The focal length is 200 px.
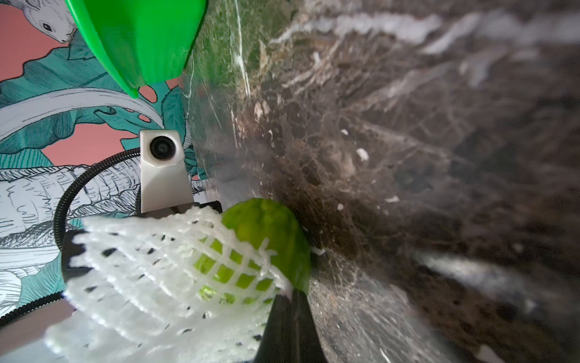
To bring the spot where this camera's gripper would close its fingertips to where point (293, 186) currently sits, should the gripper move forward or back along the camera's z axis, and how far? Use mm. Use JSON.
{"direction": "forward", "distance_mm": 41}

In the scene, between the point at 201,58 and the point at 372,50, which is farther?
the point at 201,58

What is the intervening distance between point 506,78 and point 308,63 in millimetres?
72

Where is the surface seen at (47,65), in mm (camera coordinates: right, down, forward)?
(-530, -250, 450)

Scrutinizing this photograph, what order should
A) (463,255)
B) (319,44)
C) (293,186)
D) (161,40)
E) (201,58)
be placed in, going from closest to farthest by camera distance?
(463,255) < (319,44) < (293,186) < (161,40) < (201,58)

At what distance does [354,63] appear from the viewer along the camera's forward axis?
0.076 meters

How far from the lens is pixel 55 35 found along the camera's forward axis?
1.473 feet

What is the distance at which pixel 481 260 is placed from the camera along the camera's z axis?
0.056 metres

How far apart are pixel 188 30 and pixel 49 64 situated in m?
0.488

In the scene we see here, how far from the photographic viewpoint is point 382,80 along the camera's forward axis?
0.223ft

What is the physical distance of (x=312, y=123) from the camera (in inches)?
4.11

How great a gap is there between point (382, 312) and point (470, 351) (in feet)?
0.107

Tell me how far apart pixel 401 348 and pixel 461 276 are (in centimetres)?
4.8

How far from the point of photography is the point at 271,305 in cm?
9.7

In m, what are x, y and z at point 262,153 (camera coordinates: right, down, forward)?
(-0.020, -0.025, 0.169)

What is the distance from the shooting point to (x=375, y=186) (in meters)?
0.080

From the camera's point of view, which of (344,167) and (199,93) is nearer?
(344,167)

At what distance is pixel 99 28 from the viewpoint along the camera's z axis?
152 mm

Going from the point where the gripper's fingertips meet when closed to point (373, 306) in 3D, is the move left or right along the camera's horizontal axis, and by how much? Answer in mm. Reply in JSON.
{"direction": "right", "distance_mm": 41}

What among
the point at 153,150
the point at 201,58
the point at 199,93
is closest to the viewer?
the point at 153,150

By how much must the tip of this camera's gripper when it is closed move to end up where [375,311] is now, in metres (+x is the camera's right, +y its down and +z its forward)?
(0.041, 0.004, 0.001)

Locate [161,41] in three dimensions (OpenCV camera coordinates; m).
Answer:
(-0.142, -0.151, 0.228)

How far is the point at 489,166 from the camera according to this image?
0.164ft

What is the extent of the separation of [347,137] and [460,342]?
2.98 inches

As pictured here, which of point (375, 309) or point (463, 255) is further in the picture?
point (375, 309)

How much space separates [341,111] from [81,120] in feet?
2.210

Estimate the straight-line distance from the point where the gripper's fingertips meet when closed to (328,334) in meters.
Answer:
0.072
